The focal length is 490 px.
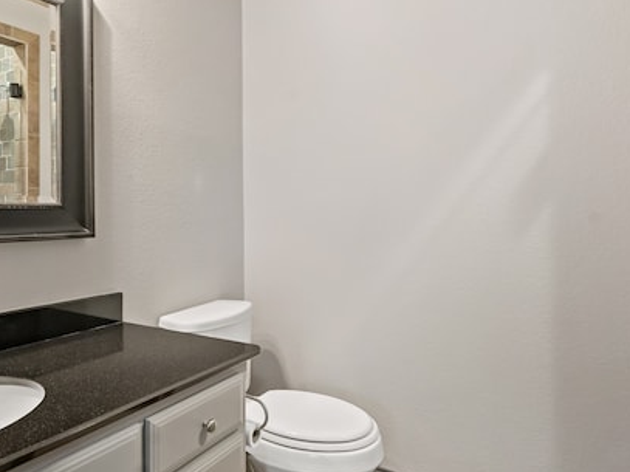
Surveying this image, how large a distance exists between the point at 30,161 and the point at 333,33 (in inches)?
51.0

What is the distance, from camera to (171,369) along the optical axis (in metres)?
1.07

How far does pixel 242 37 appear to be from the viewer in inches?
86.8

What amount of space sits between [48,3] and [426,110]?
4.24 feet

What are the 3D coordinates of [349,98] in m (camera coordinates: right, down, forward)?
(0.13, -0.56, 1.99)

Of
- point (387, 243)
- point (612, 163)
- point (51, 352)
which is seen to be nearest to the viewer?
point (51, 352)

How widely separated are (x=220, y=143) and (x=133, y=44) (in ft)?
1.87

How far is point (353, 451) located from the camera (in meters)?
1.52

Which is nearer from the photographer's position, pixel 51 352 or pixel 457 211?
pixel 51 352

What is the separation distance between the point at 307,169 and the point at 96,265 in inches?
38.0

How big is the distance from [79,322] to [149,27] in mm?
1028

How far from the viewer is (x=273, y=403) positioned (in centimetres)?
177

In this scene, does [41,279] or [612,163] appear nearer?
[41,279]

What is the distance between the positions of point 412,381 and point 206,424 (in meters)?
1.04

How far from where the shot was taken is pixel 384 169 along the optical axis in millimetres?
1937

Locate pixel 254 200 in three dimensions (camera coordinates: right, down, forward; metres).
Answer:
(-0.28, -0.16, 2.21)

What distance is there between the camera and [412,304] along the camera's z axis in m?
1.91

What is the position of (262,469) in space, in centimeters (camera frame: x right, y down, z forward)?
(-17, 75, 158)

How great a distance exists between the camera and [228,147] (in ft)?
6.95

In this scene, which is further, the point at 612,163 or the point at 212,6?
the point at 212,6

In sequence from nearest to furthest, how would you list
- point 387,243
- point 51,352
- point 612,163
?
point 51,352
point 612,163
point 387,243

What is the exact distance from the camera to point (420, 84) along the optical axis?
6.12 feet

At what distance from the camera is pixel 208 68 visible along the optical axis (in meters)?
1.98
